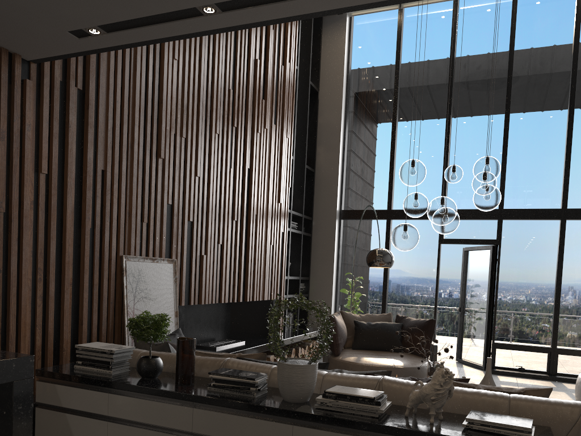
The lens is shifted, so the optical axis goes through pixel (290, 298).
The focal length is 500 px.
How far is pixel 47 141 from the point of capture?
332 cm

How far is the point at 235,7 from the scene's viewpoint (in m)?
2.43

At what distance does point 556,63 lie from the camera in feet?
24.1

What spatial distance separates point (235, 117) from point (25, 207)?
301 cm

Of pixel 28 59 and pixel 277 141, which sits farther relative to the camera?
pixel 277 141

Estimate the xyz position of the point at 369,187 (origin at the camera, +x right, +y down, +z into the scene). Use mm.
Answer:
(1341, -1898, 8476)

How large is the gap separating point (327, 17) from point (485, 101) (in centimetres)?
300

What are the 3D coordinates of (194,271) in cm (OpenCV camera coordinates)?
(-98, -28, 504)

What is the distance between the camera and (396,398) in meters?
2.64

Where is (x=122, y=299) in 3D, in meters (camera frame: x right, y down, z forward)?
(-1.39, 0.00, 4.13)

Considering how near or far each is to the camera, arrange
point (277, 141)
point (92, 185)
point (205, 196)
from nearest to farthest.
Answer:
point (92, 185) < point (205, 196) < point (277, 141)

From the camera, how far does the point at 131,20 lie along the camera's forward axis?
2610mm

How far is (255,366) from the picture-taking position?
3008 millimetres

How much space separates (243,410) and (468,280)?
679cm

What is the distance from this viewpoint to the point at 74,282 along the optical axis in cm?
365

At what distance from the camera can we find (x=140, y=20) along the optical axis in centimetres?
261

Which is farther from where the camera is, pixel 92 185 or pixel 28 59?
pixel 92 185

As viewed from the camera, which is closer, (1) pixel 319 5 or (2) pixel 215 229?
(1) pixel 319 5

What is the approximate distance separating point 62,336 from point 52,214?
0.86 meters

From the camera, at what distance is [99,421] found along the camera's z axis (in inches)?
114

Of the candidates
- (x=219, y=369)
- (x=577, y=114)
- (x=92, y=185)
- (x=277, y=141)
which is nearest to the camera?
(x=219, y=369)

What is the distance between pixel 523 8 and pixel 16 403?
29.2ft

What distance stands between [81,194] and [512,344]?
6466mm
